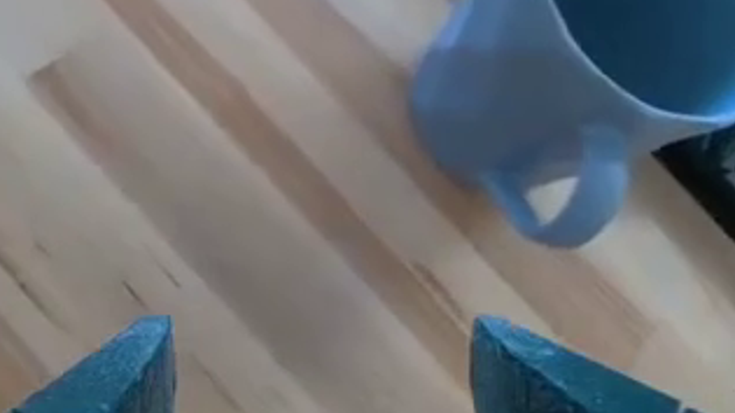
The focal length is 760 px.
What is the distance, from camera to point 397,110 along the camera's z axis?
0.303m

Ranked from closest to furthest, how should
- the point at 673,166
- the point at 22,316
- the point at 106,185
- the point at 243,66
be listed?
the point at 22,316 < the point at 106,185 < the point at 243,66 < the point at 673,166

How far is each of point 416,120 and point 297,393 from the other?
114 millimetres

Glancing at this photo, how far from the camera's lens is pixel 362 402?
0.265 metres

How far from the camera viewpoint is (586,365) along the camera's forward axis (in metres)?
0.092

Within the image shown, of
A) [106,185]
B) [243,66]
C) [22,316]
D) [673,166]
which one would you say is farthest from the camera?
[673,166]

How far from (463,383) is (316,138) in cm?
10.5

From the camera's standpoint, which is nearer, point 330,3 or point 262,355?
point 262,355

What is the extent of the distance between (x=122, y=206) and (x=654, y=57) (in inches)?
7.55

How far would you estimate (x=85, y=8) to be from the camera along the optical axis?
0.868 ft

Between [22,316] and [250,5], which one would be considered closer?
[22,316]

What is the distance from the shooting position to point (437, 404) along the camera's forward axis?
0.275 meters

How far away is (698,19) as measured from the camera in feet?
0.878

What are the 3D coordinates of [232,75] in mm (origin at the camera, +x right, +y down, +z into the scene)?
(-51, -49, 280)

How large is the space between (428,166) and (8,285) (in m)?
0.161

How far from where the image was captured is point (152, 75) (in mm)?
267

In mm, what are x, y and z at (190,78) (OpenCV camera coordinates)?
(-66, -47, 273)

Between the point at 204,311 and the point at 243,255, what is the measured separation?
2.5 cm

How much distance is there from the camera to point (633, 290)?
322mm

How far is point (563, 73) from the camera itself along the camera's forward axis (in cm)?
22.0

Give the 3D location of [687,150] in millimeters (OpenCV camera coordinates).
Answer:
(131, -23, 334)

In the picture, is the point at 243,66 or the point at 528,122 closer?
the point at 528,122

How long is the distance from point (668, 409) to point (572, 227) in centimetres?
14.9
